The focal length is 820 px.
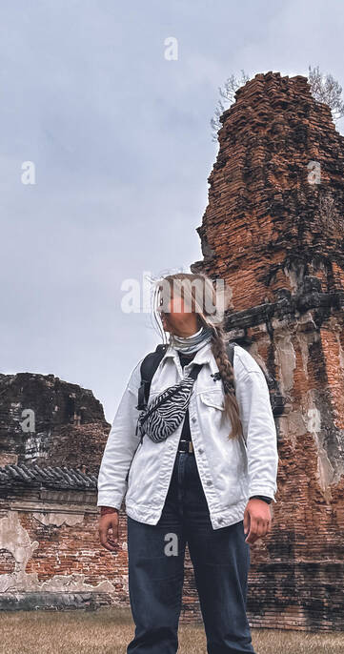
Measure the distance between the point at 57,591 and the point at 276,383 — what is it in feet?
20.3

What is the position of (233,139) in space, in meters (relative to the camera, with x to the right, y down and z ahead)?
(1.03, -3.11, 13.68)

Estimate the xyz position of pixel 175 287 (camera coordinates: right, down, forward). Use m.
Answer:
(0.02, -0.16, 3.44)

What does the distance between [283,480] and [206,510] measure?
29.4ft

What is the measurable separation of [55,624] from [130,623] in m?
1.16

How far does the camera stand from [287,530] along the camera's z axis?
448 inches

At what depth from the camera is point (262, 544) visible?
11.4 metres

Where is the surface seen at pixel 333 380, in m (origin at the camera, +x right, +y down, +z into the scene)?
(2.27, 0.76, 11.48)

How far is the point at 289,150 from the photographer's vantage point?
13139mm

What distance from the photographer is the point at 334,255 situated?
40.0 ft

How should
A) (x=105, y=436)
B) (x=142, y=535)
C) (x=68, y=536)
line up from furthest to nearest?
(x=105, y=436), (x=68, y=536), (x=142, y=535)

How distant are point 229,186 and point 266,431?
10.6m

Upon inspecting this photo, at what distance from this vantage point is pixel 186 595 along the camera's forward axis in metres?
12.8

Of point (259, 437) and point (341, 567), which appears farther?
point (341, 567)

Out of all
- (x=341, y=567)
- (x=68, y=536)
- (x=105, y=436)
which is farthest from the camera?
(x=105, y=436)

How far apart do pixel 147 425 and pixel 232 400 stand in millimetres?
363

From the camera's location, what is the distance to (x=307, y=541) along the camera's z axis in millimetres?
11187

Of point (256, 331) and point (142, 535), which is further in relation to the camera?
point (256, 331)

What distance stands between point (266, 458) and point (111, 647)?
15.8ft

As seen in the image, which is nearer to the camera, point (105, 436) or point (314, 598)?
point (314, 598)

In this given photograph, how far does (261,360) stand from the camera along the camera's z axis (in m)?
12.4

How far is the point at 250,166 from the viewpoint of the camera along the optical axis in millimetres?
13158

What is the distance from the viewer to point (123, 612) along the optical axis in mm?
14642
